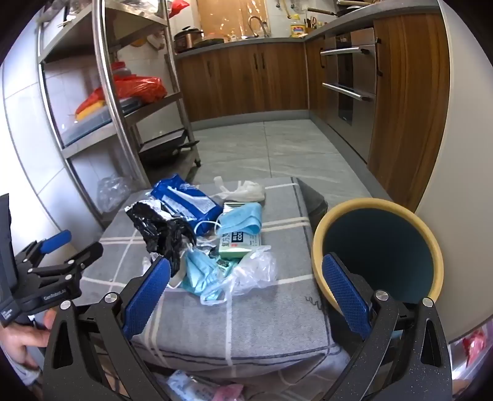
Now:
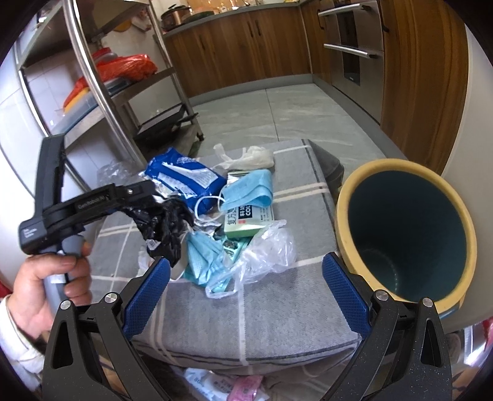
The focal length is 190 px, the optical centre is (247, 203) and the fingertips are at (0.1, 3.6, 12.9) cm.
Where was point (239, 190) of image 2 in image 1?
[233, 219]
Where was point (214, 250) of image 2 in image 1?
[210, 266]
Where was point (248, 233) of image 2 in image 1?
[238, 254]
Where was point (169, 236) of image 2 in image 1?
[170, 251]
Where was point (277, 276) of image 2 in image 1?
[261, 291]
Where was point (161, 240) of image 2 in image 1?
[164, 254]
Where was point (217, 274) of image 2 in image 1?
[211, 285]
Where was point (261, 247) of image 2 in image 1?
[249, 266]
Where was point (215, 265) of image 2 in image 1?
[211, 277]
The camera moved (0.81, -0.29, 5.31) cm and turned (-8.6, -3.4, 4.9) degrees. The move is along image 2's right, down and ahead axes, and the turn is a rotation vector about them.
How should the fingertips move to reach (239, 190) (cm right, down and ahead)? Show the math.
In image 1: (233, 219)
Lens distortion: small
Without the rotation = (233, 219) rotated by (8.6, 3.4, -4.9) degrees = (245, 191)
Parallax in x = 245 − 239 = 6 px, too small to triangulate
Estimated depth ≈ 26.9 cm
Right of the camera = (x − centre x) × depth / focal length = (239 − 247) × 26.9 / 190 = -1.1 cm
Down from the camera = (y − centre y) × depth / focal length = (190 − 203) × 26.9 / 190 = -1.8 cm
Offset = (right, down, depth) − fingertips = (-1.1, -1.8, 26.9) − (0.1, 3.6, 12.9) = (-1.2, -5.4, 14.0) cm
Between the fingers? no
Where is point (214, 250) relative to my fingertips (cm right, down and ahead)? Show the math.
In image 1: (210, 266)
Lens distortion: too large to triangulate
Estimated depth ≈ 22.2 cm
Right of the camera ≈ -3.9 cm
Down from the camera ≈ 5.7 cm
Offset = (right, down, depth) − fingertips = (-3.9, 5.7, 22.2) − (0.1, 3.6, 12.9) = (-4.0, 2.1, 9.3) cm
Between the fingers? no
